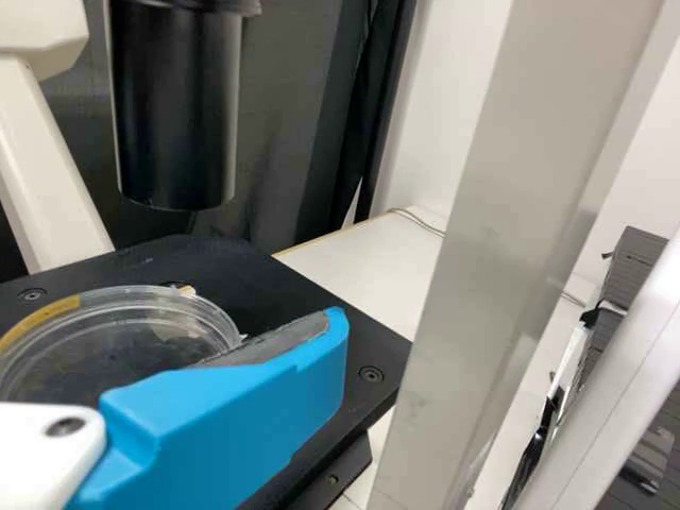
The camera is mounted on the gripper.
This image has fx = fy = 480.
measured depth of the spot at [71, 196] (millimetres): 303
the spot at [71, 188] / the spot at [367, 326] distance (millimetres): 205
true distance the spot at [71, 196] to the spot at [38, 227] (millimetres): 31
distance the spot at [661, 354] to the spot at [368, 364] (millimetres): 128
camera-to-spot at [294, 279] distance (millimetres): 303
